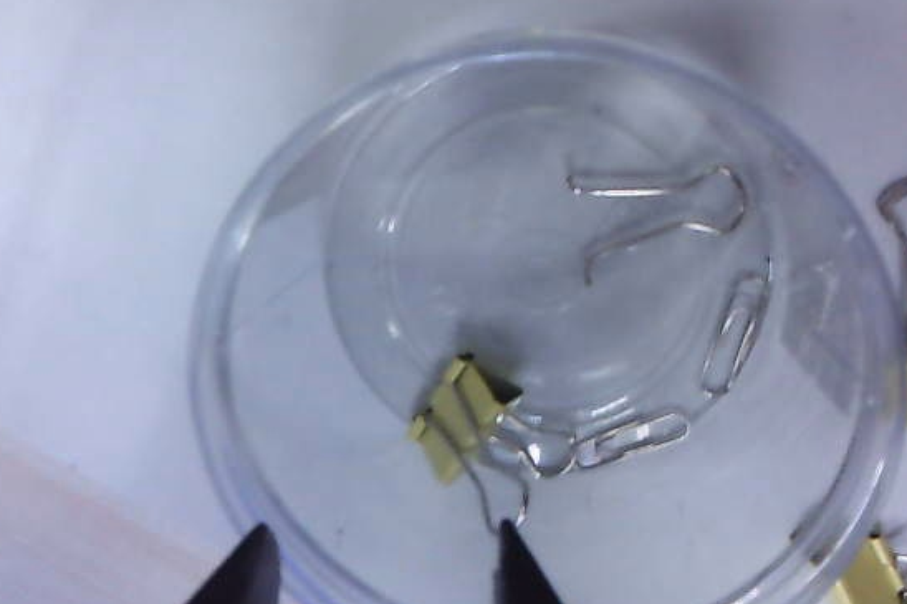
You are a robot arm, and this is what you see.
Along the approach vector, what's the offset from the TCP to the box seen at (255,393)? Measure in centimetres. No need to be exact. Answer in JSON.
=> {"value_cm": 7}
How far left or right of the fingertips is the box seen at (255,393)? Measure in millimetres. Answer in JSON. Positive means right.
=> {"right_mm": -43}
